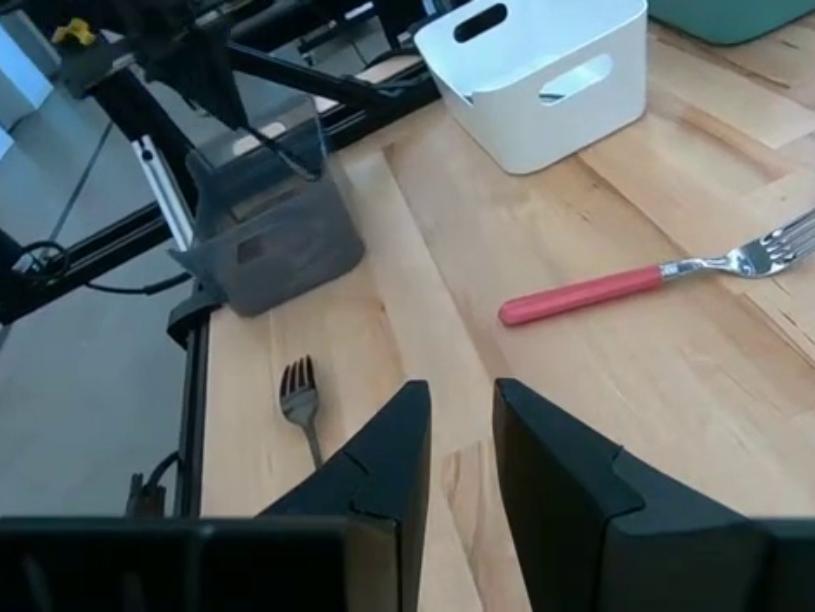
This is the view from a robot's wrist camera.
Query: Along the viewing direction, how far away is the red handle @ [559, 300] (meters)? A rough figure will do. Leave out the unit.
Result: 0.34
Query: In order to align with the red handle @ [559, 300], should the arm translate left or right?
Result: right
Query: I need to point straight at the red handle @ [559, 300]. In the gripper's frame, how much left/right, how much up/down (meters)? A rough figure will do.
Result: right by 0.08; down by 0.06
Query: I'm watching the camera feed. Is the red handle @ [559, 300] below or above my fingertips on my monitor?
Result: above
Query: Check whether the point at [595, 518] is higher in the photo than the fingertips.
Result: no
